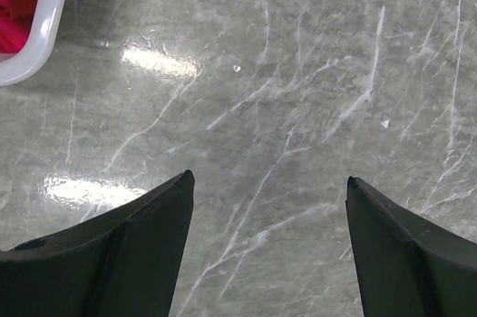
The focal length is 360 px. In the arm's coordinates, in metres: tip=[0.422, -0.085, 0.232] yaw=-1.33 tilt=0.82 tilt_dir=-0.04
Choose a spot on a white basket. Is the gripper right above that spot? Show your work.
White basket: pixel (14, 68)
Where the gripper would land: (218, 136)
Error right in the picture ≈ -0.135 m
Error up in the picture ≈ 0.054 m
Picture right, in the arm's axes = (cos(yaw), sin(yaw)) = (cos(-1.33), sin(-1.33)) = (0.238, -0.971)
Picture up, in the arm's axes = (-sin(yaw), cos(yaw)) = (0.971, 0.238)
Move = error right · picture right + error up · picture up = -0.135 · (0.238, -0.971) + 0.054 · (0.971, 0.238) = (0.020, 0.144) m
New position = tip + move = (0.422, -0.085) + (0.020, 0.144) = (0.442, 0.059) m
Length of the move = √(0.020² + 0.144²) = 0.145 m
Lined up (within 0.02 m)? 0.145 ≥ 0.02, so no
